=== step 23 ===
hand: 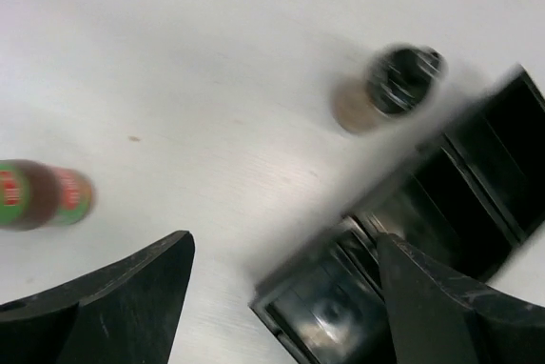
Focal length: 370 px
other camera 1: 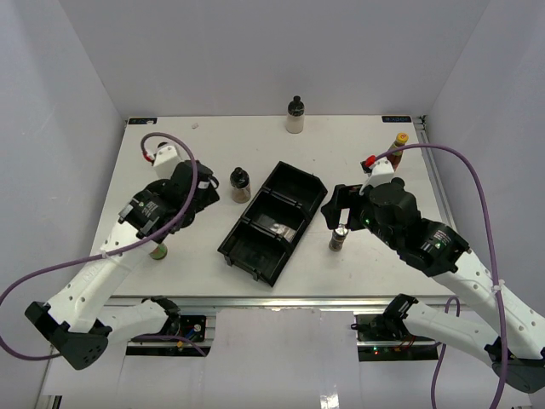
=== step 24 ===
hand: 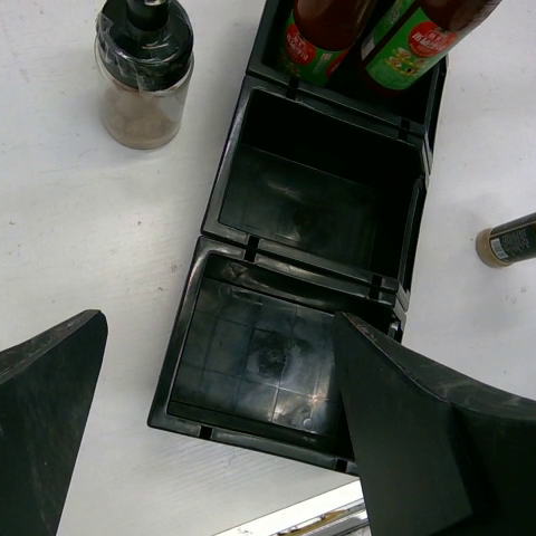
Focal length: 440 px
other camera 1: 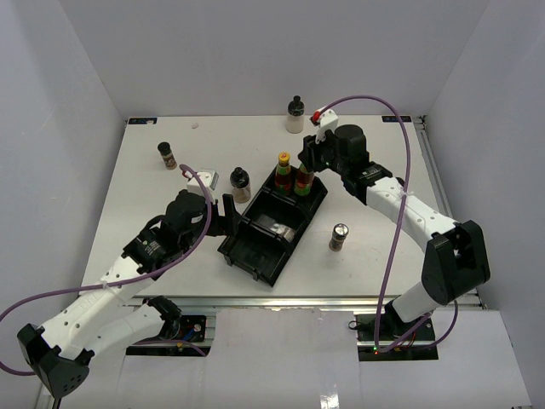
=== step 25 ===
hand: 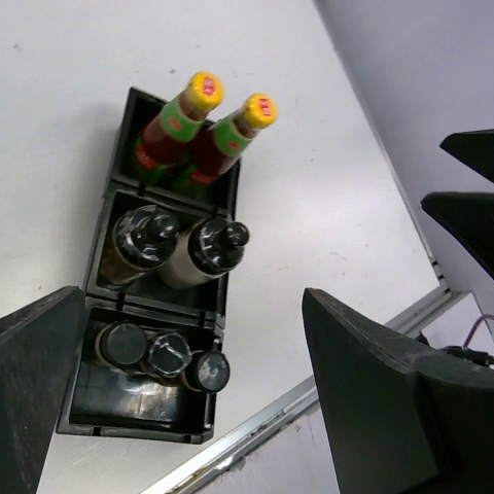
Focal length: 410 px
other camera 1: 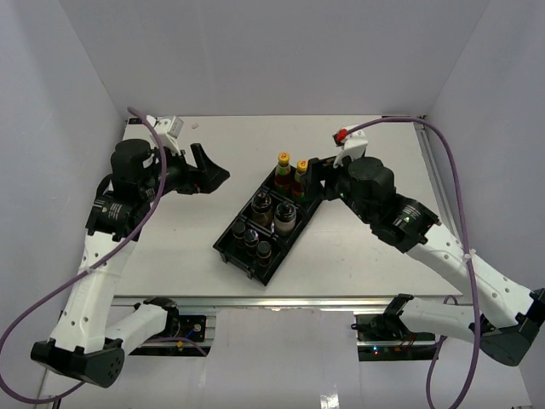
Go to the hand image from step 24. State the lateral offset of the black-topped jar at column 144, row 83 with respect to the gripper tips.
Around 51 millimeters to the left.

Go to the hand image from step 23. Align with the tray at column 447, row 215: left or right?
Right, I think.

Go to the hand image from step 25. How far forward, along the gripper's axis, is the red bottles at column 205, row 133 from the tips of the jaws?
Roughly 292 millimeters.

